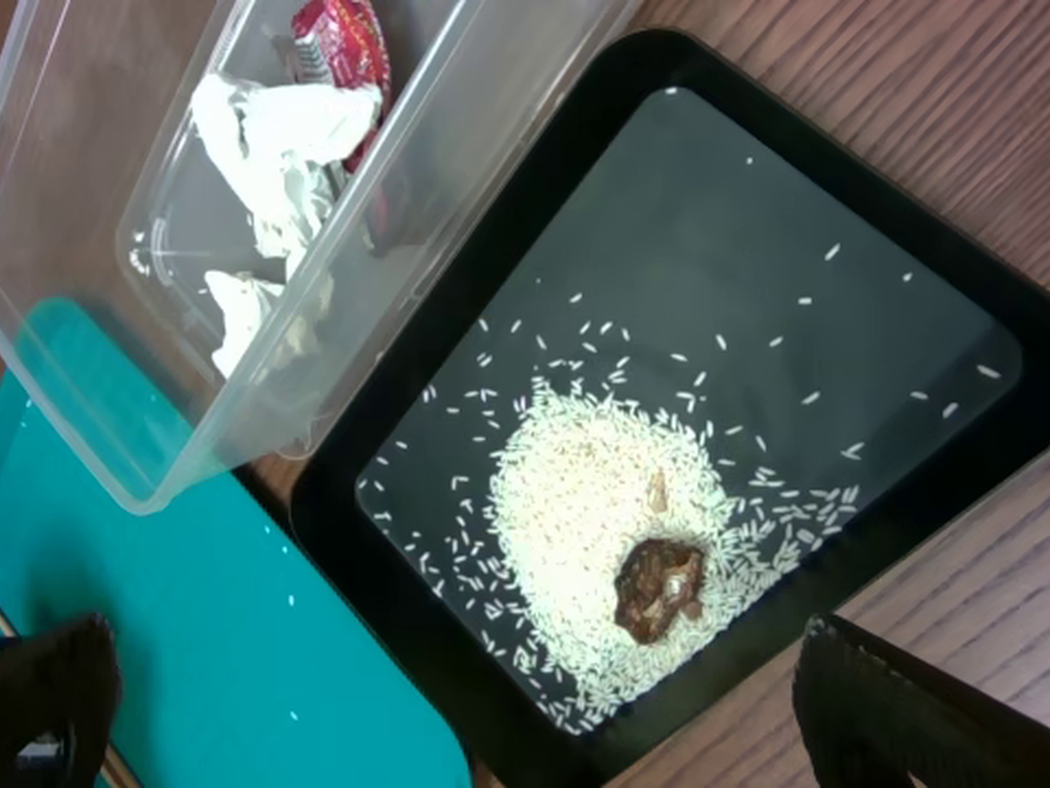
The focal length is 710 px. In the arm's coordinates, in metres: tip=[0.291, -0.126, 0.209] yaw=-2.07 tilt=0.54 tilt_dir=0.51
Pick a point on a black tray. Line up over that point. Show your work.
Black tray: at (1040, 342)
Going straight down, the gripper lands at: (700, 408)
Error right in the image ≈ 0.105 m
Error up in the image ≈ 0.031 m
Image right, in the arm's axes = (cos(yaw), sin(yaw)) = (cos(-2.07), sin(-2.07)) = (-0.479, -0.878)
Image up, in the arm's axes = (-sin(yaw), cos(yaw)) = (0.878, -0.479)
Move = error right × image right + error up × image up = 0.105 × (-0.479, -0.878) + 0.031 × (0.878, -0.479) = (-0.023, -0.107) m
Target = tip + move = (0.291, -0.126) + (-0.023, -0.107) = (0.268, -0.233) m
Length of the move = √((-0.023)² + (-0.107)²) = 0.109 m
Lined up already (within 0.02 m)? 0.109 ≥ 0.02, so no
